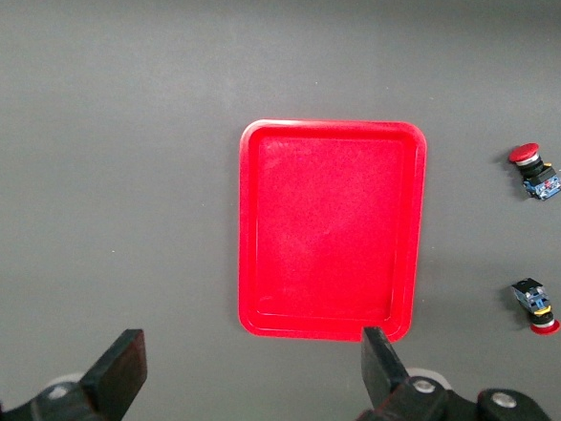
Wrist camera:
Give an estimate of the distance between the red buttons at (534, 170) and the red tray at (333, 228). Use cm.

29.2 centimetres

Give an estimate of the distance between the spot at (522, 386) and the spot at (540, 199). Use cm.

30.6 centimetres

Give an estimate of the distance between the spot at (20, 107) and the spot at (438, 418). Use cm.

69.2 centimetres

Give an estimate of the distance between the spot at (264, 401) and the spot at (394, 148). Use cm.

46.8 centimetres

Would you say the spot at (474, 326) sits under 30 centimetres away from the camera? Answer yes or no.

No

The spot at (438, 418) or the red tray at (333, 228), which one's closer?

The spot at (438, 418)

